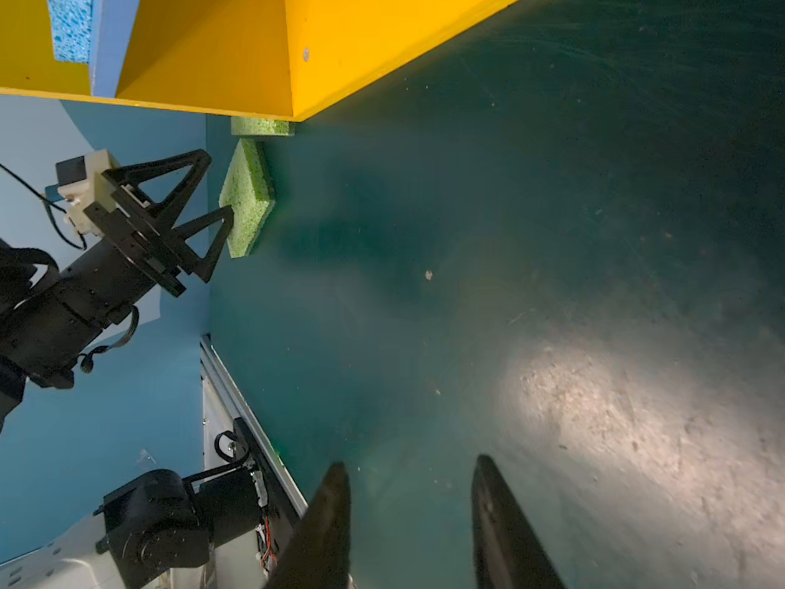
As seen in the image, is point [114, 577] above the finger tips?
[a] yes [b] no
b
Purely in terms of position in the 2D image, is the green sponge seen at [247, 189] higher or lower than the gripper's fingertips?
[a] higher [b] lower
a
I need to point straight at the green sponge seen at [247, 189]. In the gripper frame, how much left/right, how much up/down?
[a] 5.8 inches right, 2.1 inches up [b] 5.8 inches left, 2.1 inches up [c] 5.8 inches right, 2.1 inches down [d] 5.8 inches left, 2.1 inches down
d
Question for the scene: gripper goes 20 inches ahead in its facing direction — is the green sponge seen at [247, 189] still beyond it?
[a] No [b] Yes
a
